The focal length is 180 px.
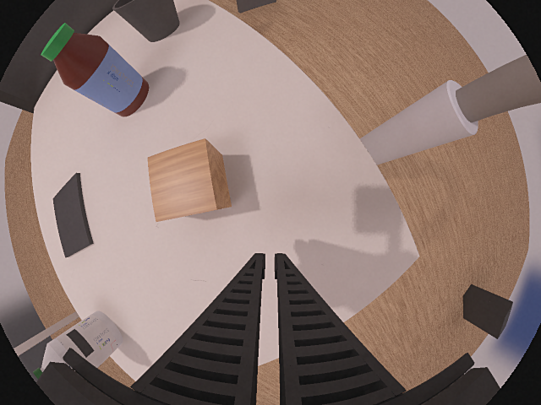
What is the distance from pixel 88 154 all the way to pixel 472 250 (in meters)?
2.147

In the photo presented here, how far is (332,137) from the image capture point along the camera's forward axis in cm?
15.1

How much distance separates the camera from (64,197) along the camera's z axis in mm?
141

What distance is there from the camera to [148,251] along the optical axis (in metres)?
0.151

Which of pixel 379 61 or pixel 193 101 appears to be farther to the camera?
pixel 379 61

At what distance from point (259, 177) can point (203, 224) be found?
6.3 centimetres

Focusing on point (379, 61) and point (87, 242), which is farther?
point (379, 61)

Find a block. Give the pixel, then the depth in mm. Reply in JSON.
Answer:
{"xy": [188, 180], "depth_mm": 106}

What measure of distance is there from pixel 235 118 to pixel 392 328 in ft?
4.780

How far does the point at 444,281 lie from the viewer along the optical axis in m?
0.853

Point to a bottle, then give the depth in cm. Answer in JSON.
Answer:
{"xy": [113, 85], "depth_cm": 9.9}

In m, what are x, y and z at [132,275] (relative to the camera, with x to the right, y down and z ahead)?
(-0.152, 0.080, 0.151)

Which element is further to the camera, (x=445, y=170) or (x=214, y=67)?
(x=445, y=170)

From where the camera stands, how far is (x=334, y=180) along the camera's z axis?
0.152m

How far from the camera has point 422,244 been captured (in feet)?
2.769

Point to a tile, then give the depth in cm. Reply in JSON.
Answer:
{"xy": [72, 217], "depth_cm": 14.2}

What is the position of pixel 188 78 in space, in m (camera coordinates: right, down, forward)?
(-0.085, -0.130, 0.149)

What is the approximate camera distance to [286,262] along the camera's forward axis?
88 millimetres

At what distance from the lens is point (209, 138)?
0.493ft

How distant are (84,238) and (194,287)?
0.163 m
